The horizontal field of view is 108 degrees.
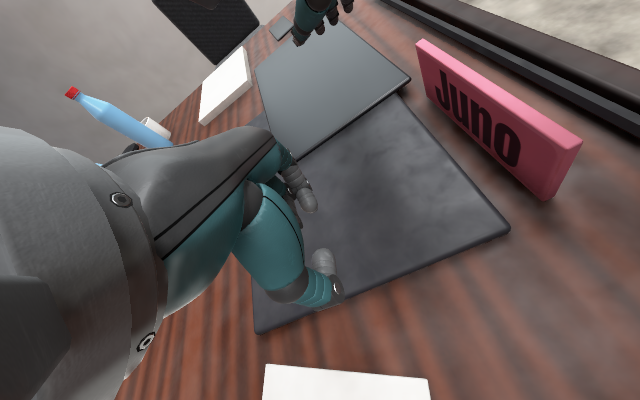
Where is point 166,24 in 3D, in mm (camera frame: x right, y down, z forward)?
(-1590, -1818, 2436)

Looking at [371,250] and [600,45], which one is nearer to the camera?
[371,250]

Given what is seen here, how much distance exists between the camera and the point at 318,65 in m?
0.54

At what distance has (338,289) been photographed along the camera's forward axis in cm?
13.7

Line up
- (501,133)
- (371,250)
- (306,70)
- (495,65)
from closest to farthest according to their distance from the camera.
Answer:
(501,133) → (371,250) → (495,65) → (306,70)

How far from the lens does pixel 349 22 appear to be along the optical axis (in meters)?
0.60

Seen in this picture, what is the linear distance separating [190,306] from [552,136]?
1.807ft

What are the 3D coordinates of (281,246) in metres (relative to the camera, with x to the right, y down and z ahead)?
(-0.015, 0.019, 0.094)

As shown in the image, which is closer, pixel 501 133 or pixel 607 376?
pixel 607 376

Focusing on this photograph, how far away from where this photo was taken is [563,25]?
108.4 centimetres

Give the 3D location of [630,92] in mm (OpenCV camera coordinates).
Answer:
(296, -102, 224)

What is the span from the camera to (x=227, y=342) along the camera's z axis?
360 mm

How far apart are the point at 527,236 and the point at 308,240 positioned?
0.25m

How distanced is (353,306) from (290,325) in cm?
9.6

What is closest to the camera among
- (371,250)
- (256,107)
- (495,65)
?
(371,250)

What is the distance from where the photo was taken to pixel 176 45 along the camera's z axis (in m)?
2.59

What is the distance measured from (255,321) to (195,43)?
203.6 cm

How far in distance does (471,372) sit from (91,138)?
4367 mm

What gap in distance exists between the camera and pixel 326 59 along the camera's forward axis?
0.53 m

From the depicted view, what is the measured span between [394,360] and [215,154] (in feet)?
0.88

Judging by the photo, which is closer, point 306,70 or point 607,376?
point 607,376

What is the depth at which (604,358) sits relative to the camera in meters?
0.18

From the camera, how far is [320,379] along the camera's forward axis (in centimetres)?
26.7
